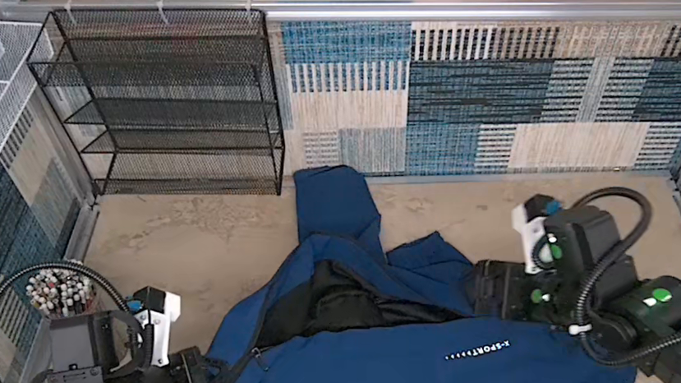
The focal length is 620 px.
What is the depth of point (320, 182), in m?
1.21
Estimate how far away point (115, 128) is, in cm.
114.4
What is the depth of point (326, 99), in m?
1.12
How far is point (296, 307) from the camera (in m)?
0.93
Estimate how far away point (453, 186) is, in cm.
123.9
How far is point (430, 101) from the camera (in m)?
1.13
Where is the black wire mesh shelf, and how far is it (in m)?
(154, 101), 1.119 m
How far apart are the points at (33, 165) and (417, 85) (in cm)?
68.5
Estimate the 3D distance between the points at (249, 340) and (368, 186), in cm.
49.0
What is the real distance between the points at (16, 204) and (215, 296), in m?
0.36
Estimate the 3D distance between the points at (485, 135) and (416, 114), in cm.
14.4
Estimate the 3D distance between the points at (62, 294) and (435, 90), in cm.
69.2
